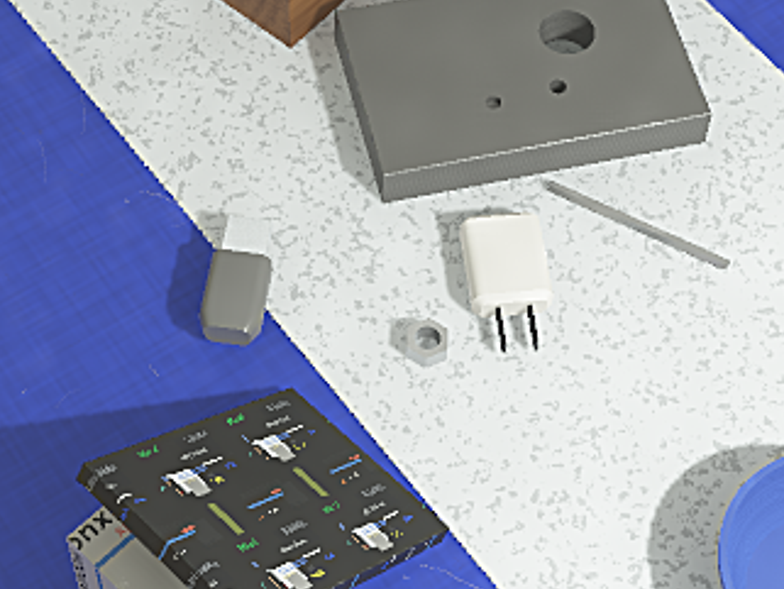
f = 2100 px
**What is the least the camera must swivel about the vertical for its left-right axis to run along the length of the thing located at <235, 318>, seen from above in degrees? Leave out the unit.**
82

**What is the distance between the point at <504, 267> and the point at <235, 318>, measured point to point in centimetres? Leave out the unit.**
11

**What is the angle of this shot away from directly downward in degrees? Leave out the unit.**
31

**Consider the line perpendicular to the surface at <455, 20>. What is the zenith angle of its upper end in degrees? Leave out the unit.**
0

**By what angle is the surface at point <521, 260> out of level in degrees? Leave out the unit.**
0

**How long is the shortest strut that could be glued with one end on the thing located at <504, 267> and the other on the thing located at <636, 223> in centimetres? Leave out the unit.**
2

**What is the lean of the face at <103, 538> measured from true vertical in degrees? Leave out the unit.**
90

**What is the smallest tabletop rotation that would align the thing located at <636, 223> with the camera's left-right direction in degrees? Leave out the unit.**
28

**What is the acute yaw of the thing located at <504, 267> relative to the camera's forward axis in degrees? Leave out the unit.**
9

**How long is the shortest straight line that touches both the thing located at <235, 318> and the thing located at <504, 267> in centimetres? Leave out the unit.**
8

